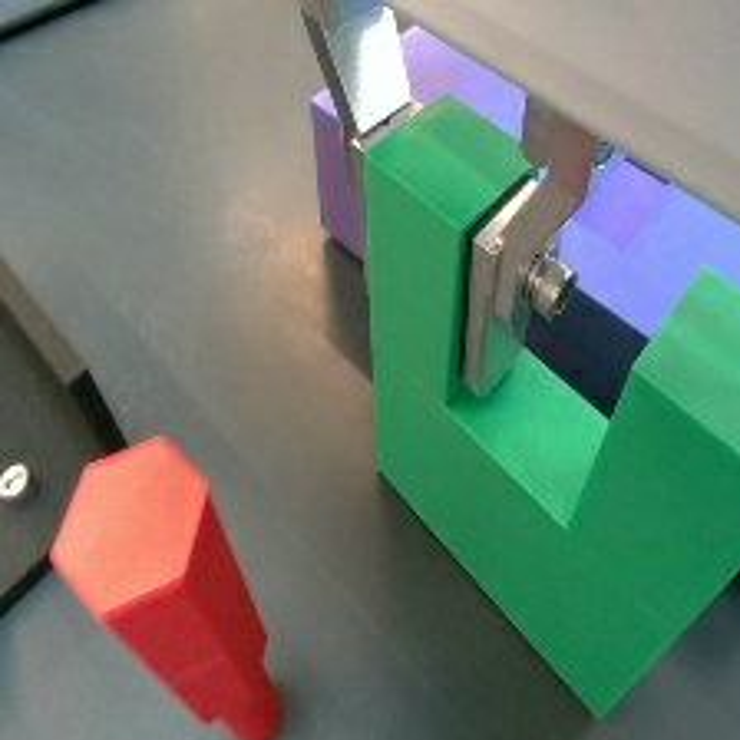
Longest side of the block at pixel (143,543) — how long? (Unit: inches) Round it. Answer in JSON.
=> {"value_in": 2}
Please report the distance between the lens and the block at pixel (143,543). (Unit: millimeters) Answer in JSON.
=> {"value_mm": 75}
